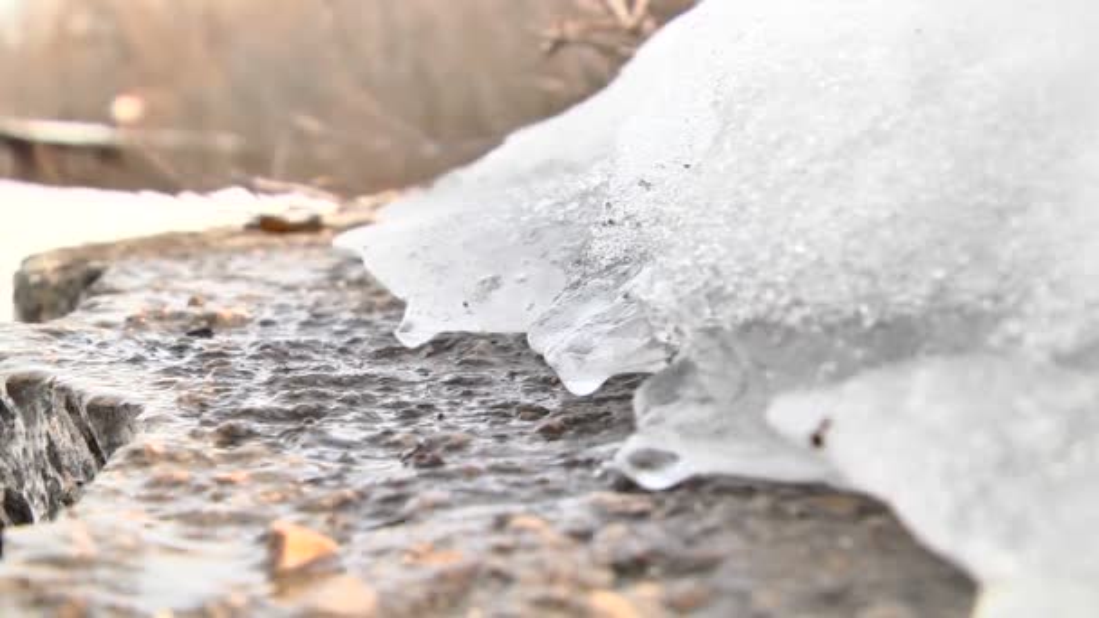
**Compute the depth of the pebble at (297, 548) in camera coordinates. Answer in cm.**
26.6 centimeters

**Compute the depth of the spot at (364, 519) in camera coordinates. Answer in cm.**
28.3 centimeters

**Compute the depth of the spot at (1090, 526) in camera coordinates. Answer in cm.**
23.8 centimeters

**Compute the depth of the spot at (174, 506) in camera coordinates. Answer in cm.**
29.1 centimeters

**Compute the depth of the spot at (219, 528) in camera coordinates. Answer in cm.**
28.2 centimeters

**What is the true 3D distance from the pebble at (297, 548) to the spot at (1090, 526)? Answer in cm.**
11.8 centimeters

